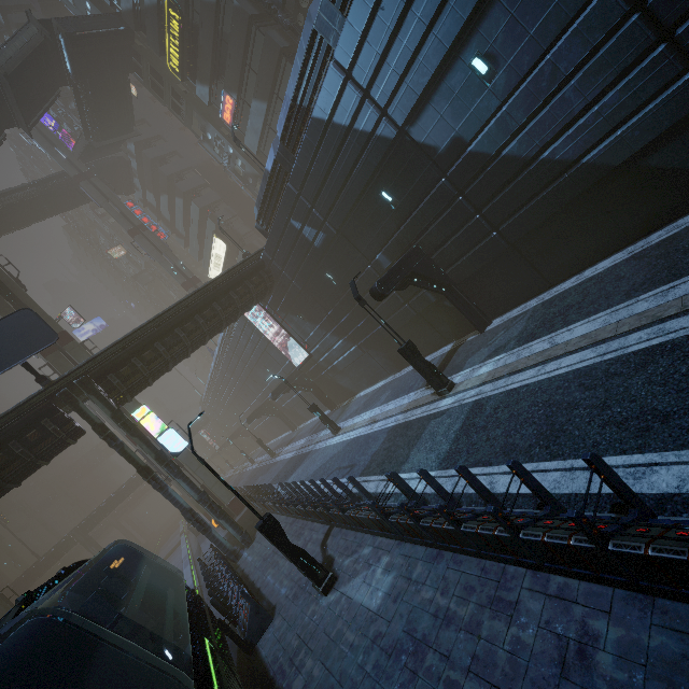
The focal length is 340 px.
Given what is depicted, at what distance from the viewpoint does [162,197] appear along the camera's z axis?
164ft

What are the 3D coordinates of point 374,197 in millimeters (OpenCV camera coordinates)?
(1333, -6618, 15516)

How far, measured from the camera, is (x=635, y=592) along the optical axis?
4.02 meters

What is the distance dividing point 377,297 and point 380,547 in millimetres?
8649

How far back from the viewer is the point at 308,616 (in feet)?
28.8

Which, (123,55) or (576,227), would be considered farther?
(123,55)

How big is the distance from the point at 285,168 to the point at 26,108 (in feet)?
90.8

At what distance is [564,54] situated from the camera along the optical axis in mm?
9117

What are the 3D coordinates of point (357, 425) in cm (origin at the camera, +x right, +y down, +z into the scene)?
(77, 462, 1959)

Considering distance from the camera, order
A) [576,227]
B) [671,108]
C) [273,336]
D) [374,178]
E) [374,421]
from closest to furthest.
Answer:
[671,108] → [576,227] → [374,178] → [374,421] → [273,336]

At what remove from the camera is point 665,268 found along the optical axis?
853cm

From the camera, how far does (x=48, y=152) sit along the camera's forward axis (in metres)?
41.2

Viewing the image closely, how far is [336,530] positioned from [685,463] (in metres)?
9.44

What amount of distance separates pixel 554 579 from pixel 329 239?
16737 millimetres

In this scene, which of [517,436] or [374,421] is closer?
[517,436]

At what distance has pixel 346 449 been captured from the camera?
58.4 ft

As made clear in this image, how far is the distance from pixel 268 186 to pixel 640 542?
2068 cm

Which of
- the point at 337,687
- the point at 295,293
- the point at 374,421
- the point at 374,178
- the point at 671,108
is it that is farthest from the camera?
the point at 295,293

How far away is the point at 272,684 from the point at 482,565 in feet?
19.2

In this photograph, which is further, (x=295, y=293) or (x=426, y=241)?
(x=295, y=293)

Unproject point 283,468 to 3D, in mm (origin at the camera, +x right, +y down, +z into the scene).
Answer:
(-4764, 9740, 26984)

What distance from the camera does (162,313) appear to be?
744 inches

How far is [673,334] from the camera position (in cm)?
667
